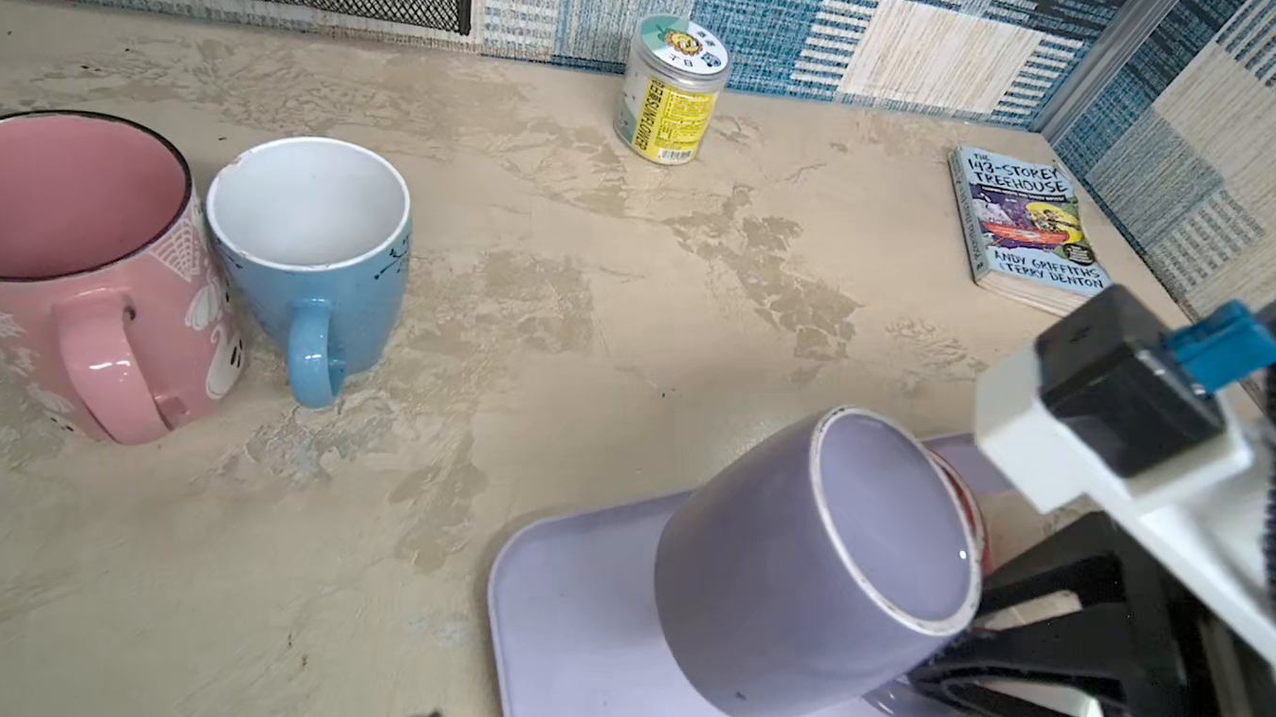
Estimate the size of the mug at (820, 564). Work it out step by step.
Physical span ≈ 11.9 cm
Endpoints: (670, 648), (963, 485)
Span in the image = √((963 − 670)² + (648 − 485)²) = 335 px
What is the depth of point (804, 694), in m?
0.206
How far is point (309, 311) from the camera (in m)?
0.284
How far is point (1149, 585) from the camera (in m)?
0.184
